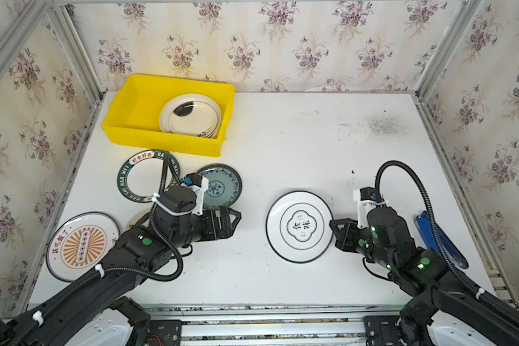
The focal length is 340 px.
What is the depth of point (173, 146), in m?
1.060
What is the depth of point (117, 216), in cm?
92.4
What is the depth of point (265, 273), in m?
0.841
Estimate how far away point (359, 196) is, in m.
0.779
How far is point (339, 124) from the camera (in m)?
1.154
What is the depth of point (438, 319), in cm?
63.5
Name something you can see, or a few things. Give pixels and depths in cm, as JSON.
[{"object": "yellow plastic bin", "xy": [179, 115], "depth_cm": 110.9}]
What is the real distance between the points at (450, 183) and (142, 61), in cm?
107.4
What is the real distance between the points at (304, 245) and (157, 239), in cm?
40.1
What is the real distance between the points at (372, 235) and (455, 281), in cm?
14.9
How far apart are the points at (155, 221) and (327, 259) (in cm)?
46.7
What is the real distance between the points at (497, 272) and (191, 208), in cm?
80.0
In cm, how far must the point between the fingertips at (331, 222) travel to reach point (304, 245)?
8.9
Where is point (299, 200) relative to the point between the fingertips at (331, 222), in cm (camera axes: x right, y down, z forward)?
-6.8, -4.0, 6.5
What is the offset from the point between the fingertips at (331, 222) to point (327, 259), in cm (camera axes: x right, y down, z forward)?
-0.3, 10.1, 2.1
